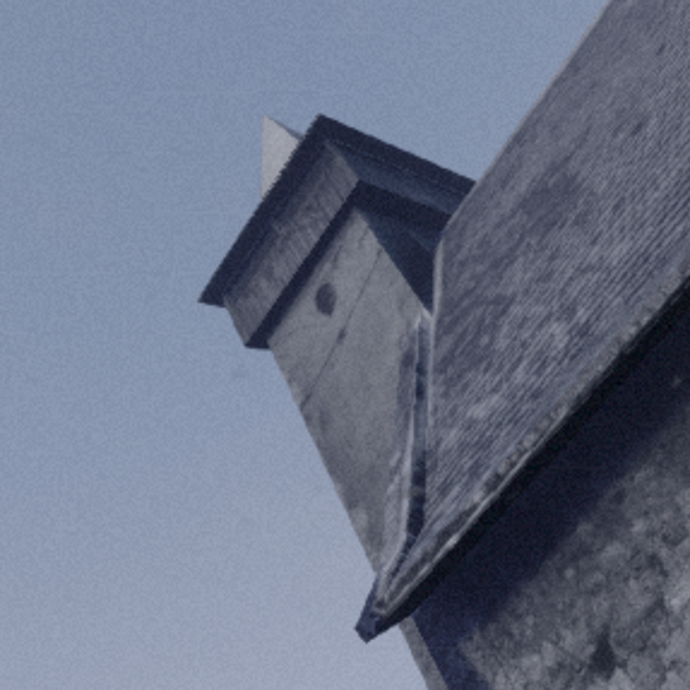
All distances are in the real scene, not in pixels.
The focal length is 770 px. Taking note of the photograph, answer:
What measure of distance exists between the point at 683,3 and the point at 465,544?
6554 mm

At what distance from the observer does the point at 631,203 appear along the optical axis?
7066 mm

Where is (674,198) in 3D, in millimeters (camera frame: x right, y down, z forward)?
(2829, -1270, 6340)

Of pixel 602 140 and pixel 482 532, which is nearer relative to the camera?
pixel 482 532

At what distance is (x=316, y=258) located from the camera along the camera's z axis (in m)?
13.4

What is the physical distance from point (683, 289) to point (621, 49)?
5.81 meters

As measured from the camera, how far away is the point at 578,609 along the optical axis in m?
6.30

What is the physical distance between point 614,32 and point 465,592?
773 cm

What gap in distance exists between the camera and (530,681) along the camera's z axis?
21.6 feet

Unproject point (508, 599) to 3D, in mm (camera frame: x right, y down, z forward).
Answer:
(1373, 2014, 6787)

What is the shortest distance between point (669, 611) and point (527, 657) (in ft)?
4.33

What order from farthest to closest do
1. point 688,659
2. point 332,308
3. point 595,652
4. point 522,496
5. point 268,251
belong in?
point 268,251 > point 332,308 > point 522,496 > point 595,652 > point 688,659

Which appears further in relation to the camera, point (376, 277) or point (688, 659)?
point (376, 277)

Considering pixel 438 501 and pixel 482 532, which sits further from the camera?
pixel 438 501

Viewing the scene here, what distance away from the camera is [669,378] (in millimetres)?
5845

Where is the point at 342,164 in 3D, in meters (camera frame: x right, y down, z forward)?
(-0.01, -3.15, 12.91)

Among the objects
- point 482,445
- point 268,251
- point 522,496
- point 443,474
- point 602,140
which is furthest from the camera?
point 268,251

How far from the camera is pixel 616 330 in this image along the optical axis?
5.64 metres

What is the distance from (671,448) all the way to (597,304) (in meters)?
1.44

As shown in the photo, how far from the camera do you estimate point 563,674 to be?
6.35m

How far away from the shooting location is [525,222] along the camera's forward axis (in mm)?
9600

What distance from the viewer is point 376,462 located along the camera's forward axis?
11661 millimetres

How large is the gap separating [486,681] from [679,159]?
15.4 feet
